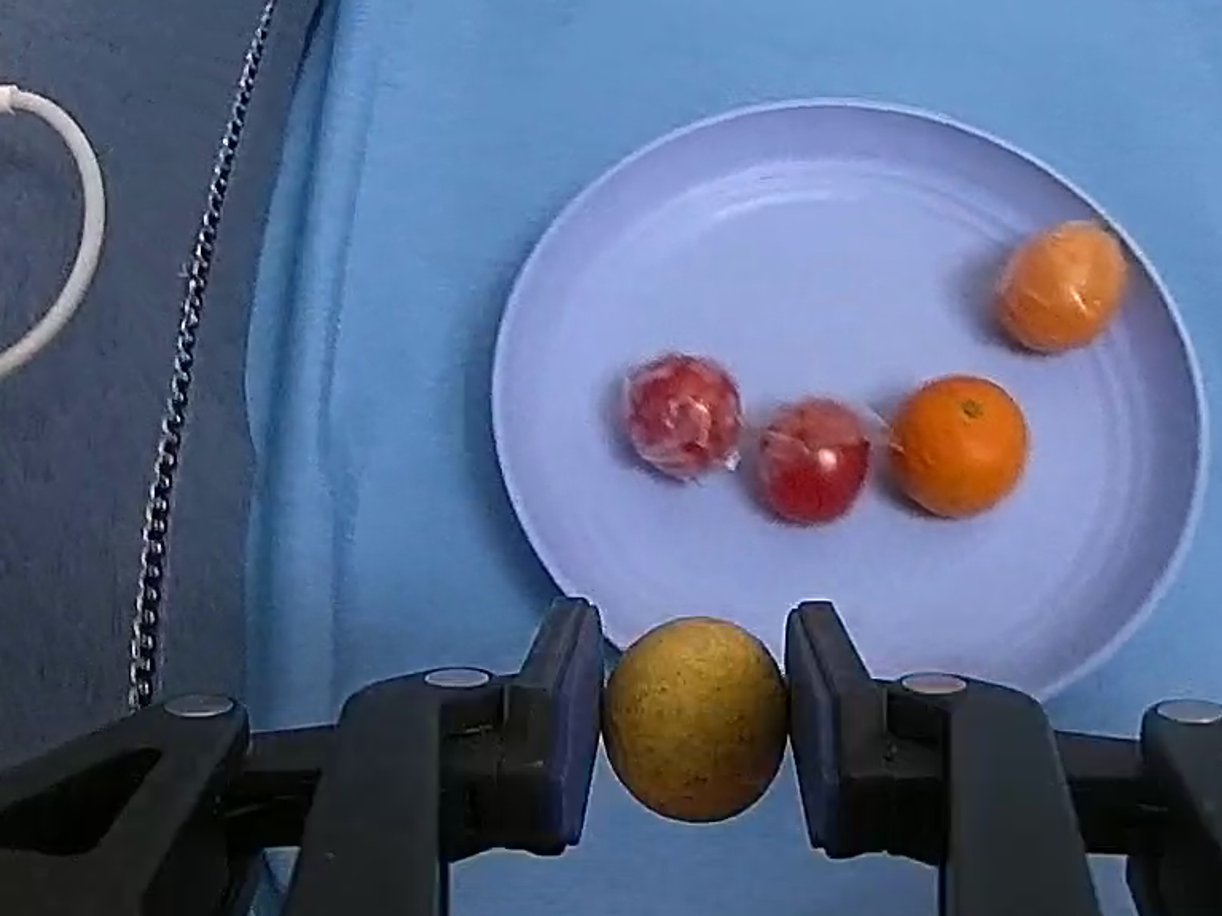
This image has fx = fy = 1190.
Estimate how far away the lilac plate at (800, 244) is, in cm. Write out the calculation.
Real span: about 20.3 cm
Opposite edges: (497, 345), (1205, 429)
Span in the image = sqrt((1205 - 497)^2 + (429 - 345)^2) = 713 px
Depth = focal length * real span / span in the image = 1190 * 20.3 / 713 = 33.9 cm
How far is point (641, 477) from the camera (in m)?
0.325
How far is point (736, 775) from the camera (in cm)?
12.3
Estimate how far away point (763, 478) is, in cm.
31.5
